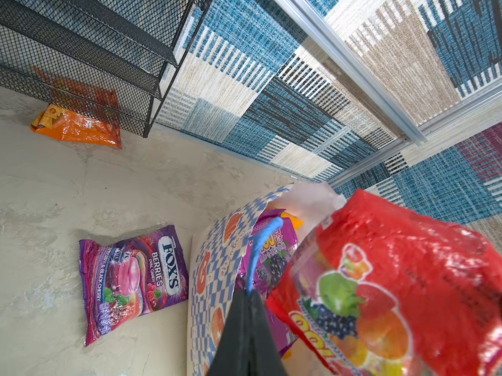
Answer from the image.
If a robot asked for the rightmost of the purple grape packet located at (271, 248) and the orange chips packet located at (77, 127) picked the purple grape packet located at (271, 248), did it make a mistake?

no

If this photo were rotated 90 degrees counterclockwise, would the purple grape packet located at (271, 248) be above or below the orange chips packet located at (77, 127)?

above

